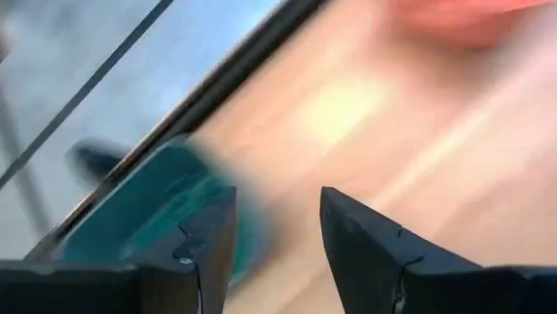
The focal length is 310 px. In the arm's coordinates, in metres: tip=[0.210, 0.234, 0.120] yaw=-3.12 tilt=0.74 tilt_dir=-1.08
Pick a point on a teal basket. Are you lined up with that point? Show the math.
Teal basket: pixel (149, 215)
Going straight down, the gripper lands at: (335, 221)
Gap right in the picture ≈ -0.146 m
Gap up in the picture ≈ 0.008 m
Picture right, in the arm's axes = (cos(yaw), sin(yaw)) = (cos(-3.12), sin(-3.12)) = (-1.000, -0.022)
Picture up, in the arm's axes = (-sin(yaw), cos(yaw)) = (0.022, -1.000)
Move = gap right × picture right + gap up × picture up = -0.146 × (-1.000, -0.022) + 0.008 × (0.022, -1.000) = (0.146, -0.005) m
New position = tip + move = (0.210, 0.234) + (0.146, -0.005) = (0.356, 0.229) m
Distance to move = √(0.146² + (-0.005)²) = 0.146 m
Lined up (within 0.02 m)? 0.146 ≥ 0.02, so no
